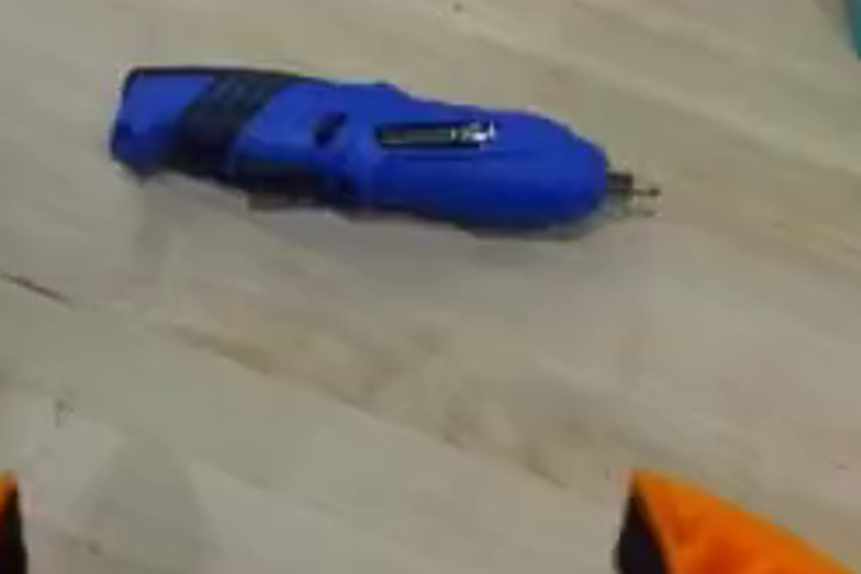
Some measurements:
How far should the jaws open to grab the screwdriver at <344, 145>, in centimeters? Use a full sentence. The screwdriver at <344, 145> is approximately 5.1 centimeters in width.
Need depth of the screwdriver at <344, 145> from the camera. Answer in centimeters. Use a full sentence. In this image, the depth of the screwdriver at <344, 145> is roughly 52.4 centimeters.
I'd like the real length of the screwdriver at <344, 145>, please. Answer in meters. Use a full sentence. Along its longest axis, the screwdriver at <344, 145> measures 0.228 meters.
